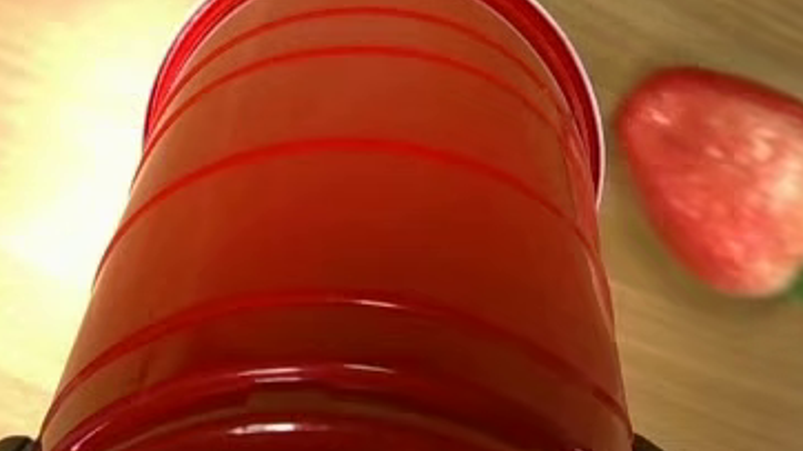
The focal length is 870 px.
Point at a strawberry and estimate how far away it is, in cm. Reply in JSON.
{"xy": [741, 181], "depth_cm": 24.4}
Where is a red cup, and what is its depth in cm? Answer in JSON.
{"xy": [353, 376], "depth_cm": 7.1}
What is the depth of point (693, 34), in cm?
27.8
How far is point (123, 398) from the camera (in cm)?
7.6
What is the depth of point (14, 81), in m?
0.291
